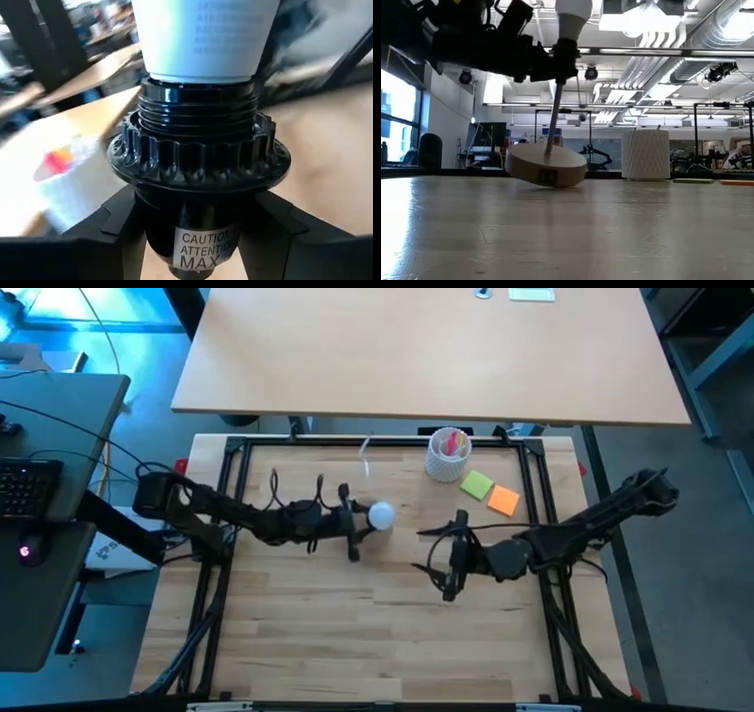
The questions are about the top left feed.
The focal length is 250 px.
Q1. What's the front-to-back distance from the black ribbed socket at pixel 198,159 to the spot at 370,144, relative to the camera?
A1. 0.291 m

Q2. Say which is more distant from the camera: the spot at 318,169 or the spot at 14,22.
A2. the spot at 14,22

Q3. How much further from the camera does the spot at 280,68 appear to be than the spot at 322,125?
A3. 0.141 m

Q4. Camera-to-spot at 130,131 range?
A4. 0.078 m

Q5. I'd like to know the distance between the spot at 318,169 and the spot at 49,91.
A5. 2.520 m

Q6. Can you measure the black ribbed socket at pixel 198,159 to the spot at 14,22?
A6. 2.682 m

Q7. depth from camera for the spot at 49,91
A7. 2.318 m

